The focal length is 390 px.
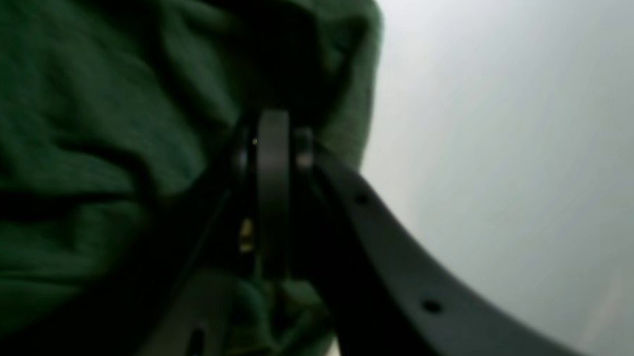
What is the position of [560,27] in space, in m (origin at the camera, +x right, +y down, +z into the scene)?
(0.109, -0.068, 0.182)

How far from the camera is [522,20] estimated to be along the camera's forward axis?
0.18 meters

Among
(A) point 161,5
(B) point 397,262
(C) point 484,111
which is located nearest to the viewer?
(B) point 397,262

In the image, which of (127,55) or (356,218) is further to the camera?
(127,55)

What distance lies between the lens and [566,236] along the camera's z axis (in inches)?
7.57

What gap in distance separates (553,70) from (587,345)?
131mm

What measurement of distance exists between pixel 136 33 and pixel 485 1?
143 mm

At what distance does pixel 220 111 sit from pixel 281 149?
5.1cm

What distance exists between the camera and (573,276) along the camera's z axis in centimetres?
19.5

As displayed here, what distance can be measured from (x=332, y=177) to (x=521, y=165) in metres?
0.13

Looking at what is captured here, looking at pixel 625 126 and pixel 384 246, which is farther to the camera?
pixel 625 126

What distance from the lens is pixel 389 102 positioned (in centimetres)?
16.2

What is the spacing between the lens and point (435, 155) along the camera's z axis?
0.557ft

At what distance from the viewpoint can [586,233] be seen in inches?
7.69

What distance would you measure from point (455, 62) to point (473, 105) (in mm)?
20

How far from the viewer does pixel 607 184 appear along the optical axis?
0.645ft

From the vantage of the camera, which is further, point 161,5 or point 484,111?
point 484,111

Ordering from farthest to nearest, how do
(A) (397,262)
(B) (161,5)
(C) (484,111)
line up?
(C) (484,111), (B) (161,5), (A) (397,262)

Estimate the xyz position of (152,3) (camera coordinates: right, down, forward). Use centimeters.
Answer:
(-5.4, -5.8, 12.2)

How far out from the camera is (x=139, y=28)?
124 millimetres

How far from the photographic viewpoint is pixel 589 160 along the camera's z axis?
193 millimetres

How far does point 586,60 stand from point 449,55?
0.233 feet

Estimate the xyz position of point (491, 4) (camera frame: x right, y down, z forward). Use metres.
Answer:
(0.074, -0.075, 0.171)
